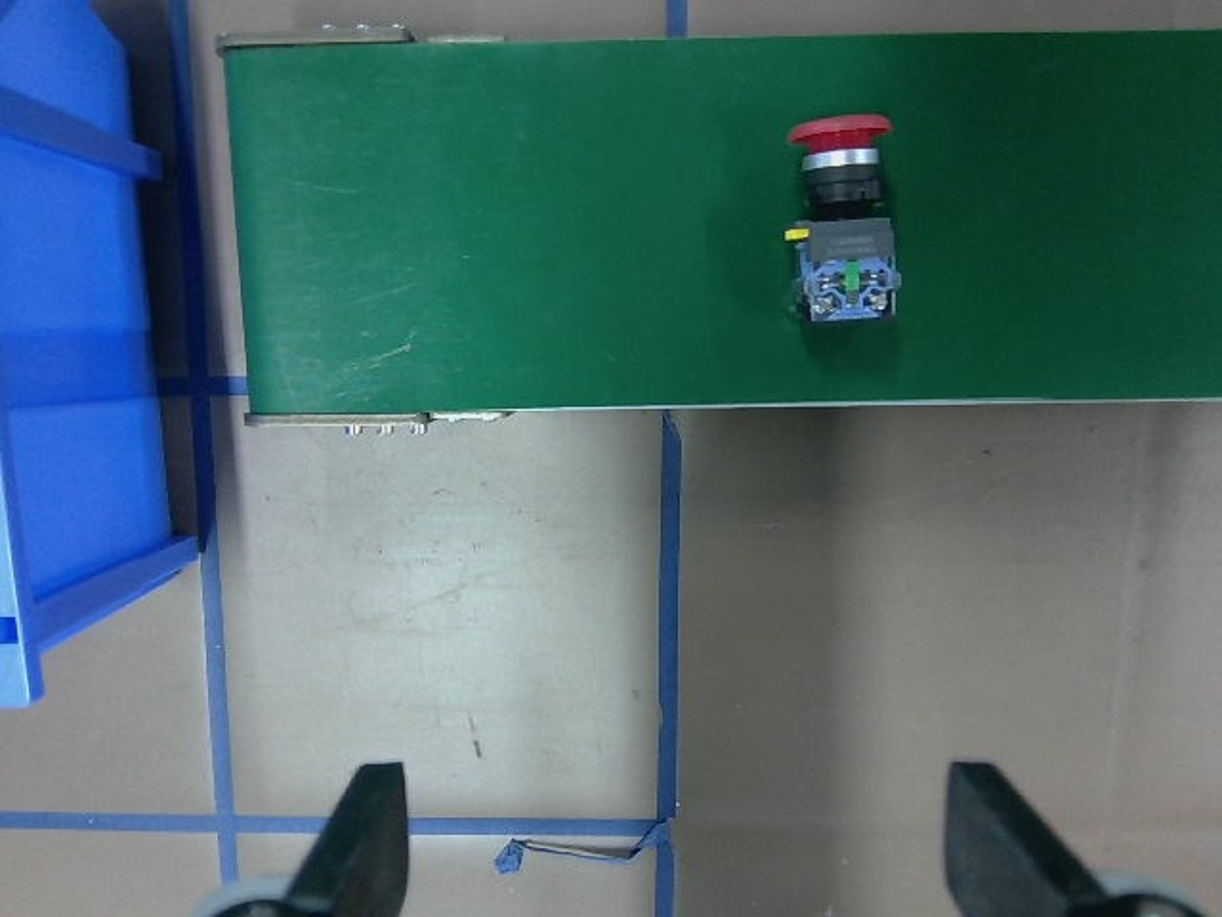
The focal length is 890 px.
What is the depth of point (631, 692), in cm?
47.3
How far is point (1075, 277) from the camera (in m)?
0.375
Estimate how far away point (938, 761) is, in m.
0.477
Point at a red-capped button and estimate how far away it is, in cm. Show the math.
Location: (850, 132)
Edge pixels: (789, 138), (890, 128)
Size in the image = √((890 − 789)² + (138 − 128)²) = 101 px
Actual size ≈ 4.0 cm
Distance from the camera = focal length × actual size / size in the image = 890 × 4.0 / 101 = 35.2 cm
